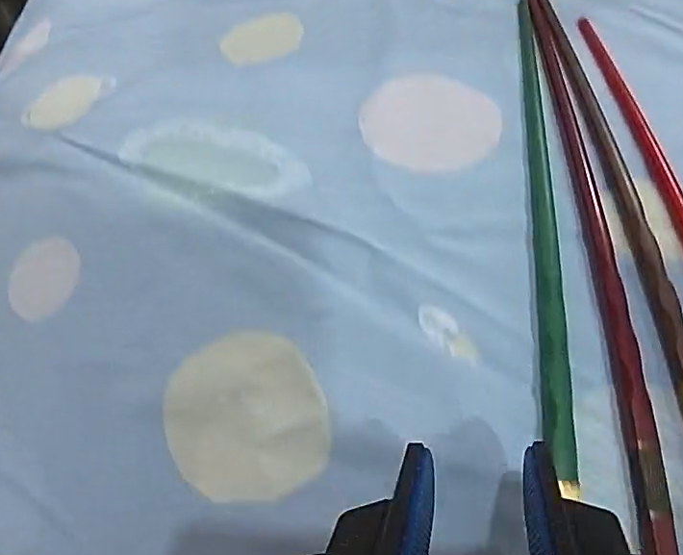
The actual distance between the surface at [593, 501] and the surface at [159, 296] is close to 134 mm.
The actual distance between the surface at [56, 372] and the surface at [652, 157] is close to 206 mm.
The actual distance between the surface at [176, 444] and the surface at [316, 354] is close to 46 mm.
Between the surface at [176, 444] and the surface at [652, 157], the one more in the foreground is the surface at [176, 444].
The camera is separated from the surface at [56, 372] by 166 mm.
In camera coordinates, the surface at [39, 173] has a depth of 210 mm.
The additional distance from the camera to the surface at [159, 296], beyond the surface at [593, 501], is 45 mm.
